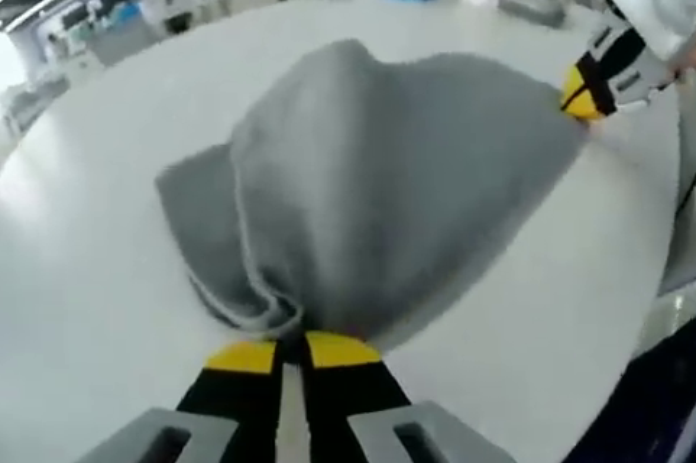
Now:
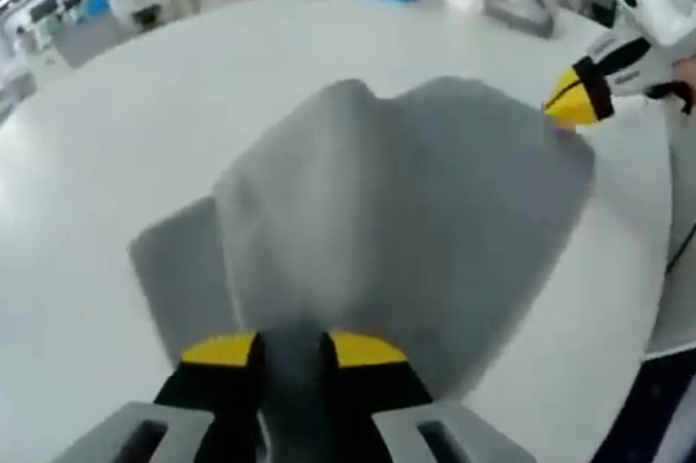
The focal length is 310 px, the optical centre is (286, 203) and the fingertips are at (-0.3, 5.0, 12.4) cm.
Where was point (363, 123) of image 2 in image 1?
[361, 78]
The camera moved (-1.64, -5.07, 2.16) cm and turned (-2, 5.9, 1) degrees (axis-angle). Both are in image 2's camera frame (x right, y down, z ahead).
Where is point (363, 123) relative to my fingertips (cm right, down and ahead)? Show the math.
In image 1: (361, 78)
Lens distortion: too large to triangulate
Depth ≈ 17.1 cm
Right of the camera ≈ 4.5 cm
Down from the camera ≈ -4.6 cm
Offset = (right, down, depth) - fingertips = (4.5, -4.6, 17.1) - (-0.3, 5.0, 12.4) = (4.8, -9.6, 4.7) cm
Between the fingers? no
